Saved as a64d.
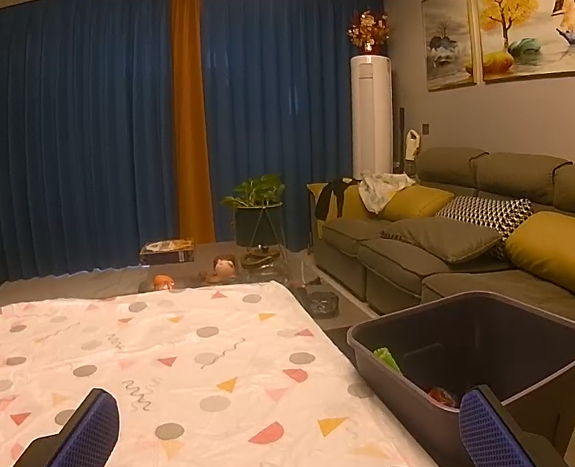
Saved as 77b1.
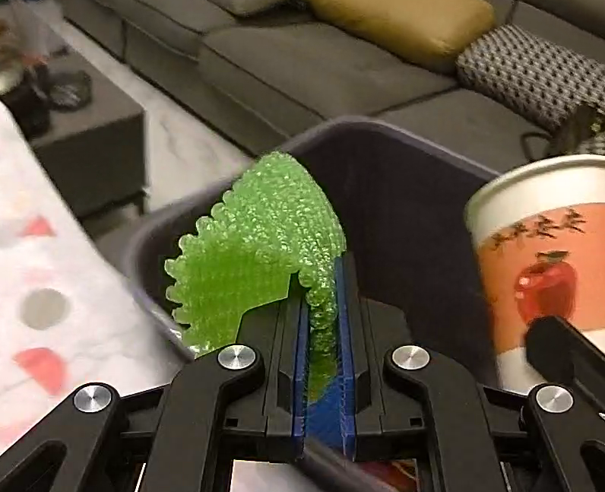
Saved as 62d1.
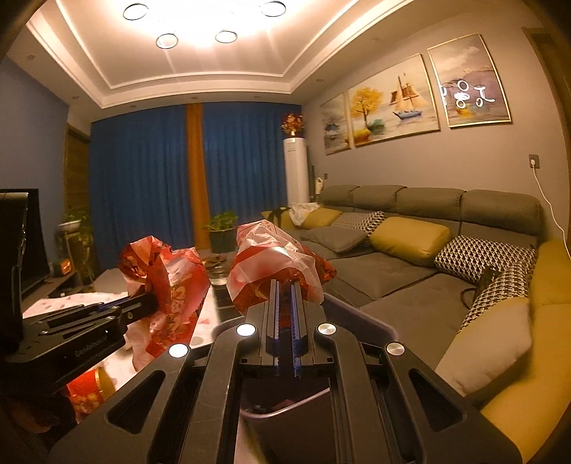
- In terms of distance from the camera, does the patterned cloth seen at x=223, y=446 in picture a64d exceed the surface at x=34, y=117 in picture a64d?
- no
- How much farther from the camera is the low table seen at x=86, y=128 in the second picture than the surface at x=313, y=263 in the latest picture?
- 0.65 metres
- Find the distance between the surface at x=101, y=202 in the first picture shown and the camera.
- about 3.14 metres
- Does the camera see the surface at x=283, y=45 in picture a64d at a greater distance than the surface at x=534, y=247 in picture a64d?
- yes
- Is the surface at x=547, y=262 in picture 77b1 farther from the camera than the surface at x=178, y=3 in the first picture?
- no
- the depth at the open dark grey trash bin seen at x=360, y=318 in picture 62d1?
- about 0.31 metres
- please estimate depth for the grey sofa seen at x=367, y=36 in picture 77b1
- about 1.45 metres
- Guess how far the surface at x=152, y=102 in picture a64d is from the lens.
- about 3.13 metres
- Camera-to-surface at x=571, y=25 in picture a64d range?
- about 1.64 metres
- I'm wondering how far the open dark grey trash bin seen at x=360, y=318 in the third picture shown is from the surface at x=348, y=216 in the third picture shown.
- about 1.90 metres
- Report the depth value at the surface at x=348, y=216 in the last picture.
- about 2.11 metres
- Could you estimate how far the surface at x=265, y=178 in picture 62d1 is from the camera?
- about 3.35 metres
